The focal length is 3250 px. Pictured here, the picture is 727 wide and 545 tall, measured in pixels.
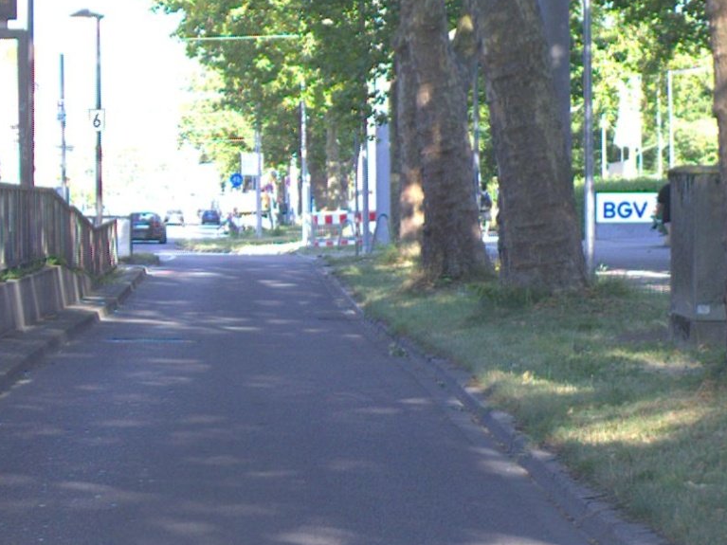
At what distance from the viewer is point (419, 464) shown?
57.6 ft

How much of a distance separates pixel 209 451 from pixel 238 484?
198 centimetres

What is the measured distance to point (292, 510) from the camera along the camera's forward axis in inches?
590

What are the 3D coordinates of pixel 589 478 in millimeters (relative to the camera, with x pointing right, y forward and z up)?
(1098, 15833, -992)

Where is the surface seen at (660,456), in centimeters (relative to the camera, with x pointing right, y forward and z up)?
(143, 1570, -88)

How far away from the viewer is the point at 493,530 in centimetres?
1420

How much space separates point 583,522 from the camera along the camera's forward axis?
1466 cm

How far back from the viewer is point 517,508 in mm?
15121

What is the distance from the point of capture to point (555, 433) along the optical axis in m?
18.2

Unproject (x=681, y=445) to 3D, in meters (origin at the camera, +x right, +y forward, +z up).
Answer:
(1.56, 15.97, -0.84)

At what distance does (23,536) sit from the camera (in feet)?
46.1

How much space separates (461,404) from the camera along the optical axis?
22.3 m

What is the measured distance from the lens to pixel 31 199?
105ft

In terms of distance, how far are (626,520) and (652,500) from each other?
204 millimetres

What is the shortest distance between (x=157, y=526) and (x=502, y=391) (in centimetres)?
795
